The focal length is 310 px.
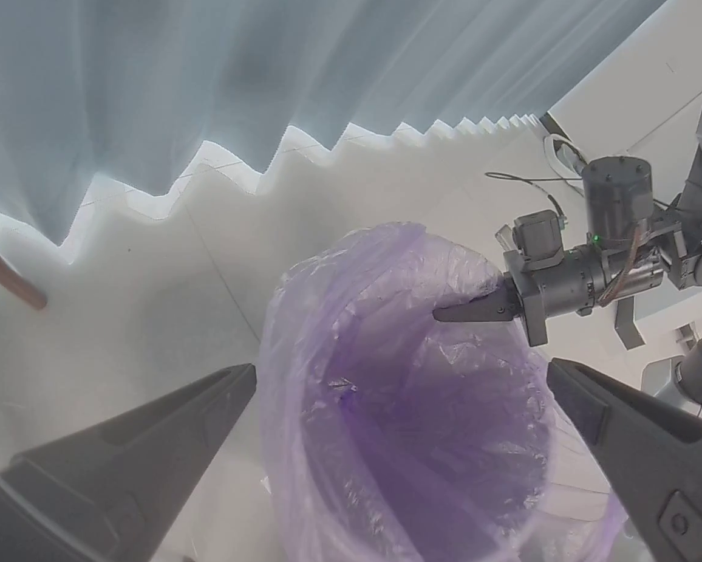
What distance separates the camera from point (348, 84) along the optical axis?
0.572 meters

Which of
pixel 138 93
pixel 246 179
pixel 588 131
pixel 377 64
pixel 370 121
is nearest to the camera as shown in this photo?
pixel 138 93

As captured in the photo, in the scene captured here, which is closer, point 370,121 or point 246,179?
point 246,179

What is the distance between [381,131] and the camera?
2.766 feet

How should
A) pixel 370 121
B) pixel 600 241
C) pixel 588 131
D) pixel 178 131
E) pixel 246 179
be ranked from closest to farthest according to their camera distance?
pixel 600 241 < pixel 178 131 < pixel 246 179 < pixel 370 121 < pixel 588 131

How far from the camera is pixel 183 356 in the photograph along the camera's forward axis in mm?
487

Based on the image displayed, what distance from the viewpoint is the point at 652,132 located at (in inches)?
48.85

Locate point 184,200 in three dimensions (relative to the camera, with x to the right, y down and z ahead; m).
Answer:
(-0.332, -0.145, 0.577)

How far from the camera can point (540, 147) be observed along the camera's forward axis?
5.003 feet

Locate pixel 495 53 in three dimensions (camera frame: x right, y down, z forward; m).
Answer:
(0.396, -0.626, 0.671)

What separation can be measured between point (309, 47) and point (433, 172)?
67.6 cm

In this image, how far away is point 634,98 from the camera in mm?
1217

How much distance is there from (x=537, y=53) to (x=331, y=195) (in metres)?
0.897

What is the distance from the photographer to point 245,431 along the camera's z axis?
1.601 feet

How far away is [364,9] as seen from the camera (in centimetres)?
42.5

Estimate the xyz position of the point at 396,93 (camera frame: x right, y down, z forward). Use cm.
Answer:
(10.8, -47.1, 70.2)

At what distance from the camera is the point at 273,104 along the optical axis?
473 millimetres

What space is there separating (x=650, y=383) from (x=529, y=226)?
0.384 meters

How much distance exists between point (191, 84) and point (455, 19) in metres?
0.544

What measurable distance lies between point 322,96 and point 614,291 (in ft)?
2.136

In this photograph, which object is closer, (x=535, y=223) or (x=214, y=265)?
(x=535, y=223)

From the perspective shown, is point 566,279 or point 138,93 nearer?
point 566,279

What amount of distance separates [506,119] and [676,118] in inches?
45.07
